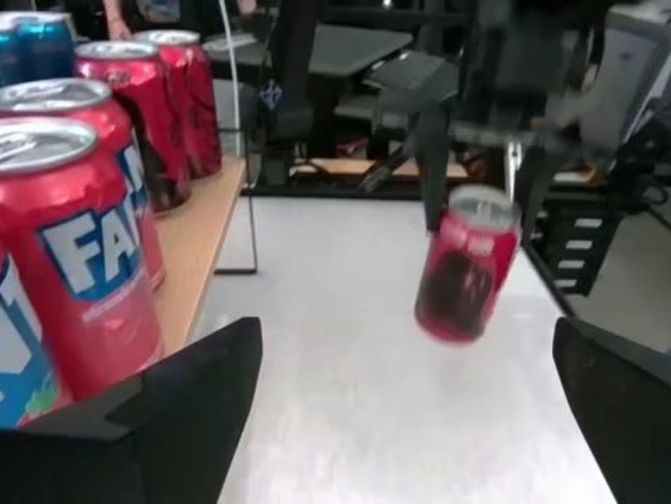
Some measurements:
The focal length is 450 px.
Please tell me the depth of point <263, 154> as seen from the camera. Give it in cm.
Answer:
72.2 cm
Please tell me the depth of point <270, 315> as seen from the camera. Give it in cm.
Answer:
49.8 cm
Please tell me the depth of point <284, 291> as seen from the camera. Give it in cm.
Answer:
53.4 cm
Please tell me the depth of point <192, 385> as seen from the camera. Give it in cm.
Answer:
7.4 cm
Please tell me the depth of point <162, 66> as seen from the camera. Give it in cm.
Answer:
33.6 cm
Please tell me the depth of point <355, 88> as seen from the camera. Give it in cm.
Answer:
103.7 cm
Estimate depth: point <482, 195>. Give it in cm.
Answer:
32.9 cm
